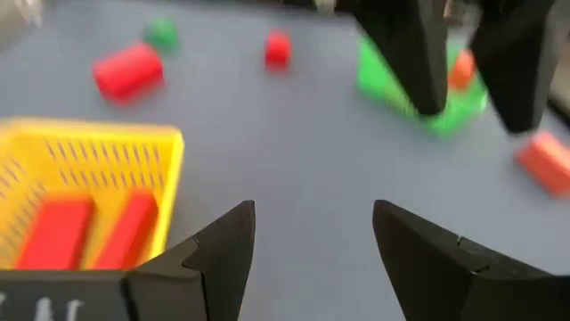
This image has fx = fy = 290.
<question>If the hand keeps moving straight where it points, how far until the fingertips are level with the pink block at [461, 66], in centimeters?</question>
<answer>26</answer>
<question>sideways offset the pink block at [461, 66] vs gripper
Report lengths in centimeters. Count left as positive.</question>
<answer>-20</answer>
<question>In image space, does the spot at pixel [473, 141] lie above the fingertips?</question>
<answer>yes</answer>
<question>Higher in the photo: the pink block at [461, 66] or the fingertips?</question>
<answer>the pink block at [461, 66]</answer>
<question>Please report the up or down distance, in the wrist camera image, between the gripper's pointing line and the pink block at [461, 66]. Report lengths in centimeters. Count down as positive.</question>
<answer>-4</answer>
